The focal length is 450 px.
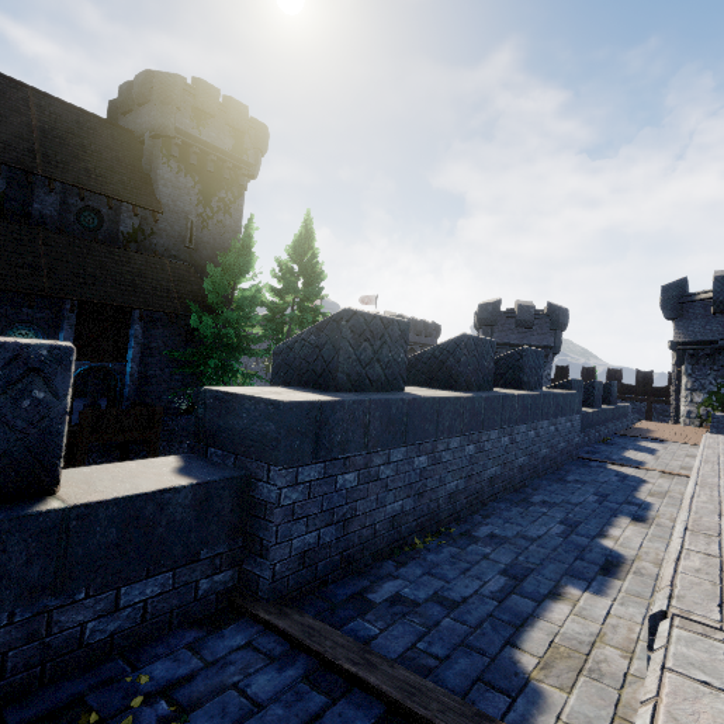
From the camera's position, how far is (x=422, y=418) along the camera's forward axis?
5.40 m

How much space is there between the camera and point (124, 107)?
29329mm

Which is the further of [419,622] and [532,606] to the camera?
[532,606]

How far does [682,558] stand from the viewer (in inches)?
103

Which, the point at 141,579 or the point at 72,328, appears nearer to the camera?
the point at 141,579

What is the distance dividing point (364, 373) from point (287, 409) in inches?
73.5

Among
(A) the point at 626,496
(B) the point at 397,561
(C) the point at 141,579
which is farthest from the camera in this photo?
(A) the point at 626,496

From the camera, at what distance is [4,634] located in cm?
276

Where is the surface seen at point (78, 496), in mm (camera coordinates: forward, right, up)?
(3106, -1817, -860)

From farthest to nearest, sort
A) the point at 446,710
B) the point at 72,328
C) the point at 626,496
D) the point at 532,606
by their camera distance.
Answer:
the point at 72,328 → the point at 626,496 → the point at 532,606 → the point at 446,710

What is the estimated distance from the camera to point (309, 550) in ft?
13.4

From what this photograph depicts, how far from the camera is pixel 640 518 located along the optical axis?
22.2 feet

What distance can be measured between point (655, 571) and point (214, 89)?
109 ft

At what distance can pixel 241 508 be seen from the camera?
3895 mm

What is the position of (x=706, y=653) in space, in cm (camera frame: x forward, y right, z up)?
(174, 136, -114)

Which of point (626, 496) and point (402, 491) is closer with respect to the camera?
point (402, 491)

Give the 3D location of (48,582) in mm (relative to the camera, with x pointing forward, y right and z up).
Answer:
(2889, -1839, -1294)

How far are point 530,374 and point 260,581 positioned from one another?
799 centimetres

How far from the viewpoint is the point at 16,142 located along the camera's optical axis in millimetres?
22564

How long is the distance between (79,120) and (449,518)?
30909mm

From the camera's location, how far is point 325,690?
115 inches

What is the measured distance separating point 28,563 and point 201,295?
85.2ft

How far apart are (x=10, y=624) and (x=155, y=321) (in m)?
24.2
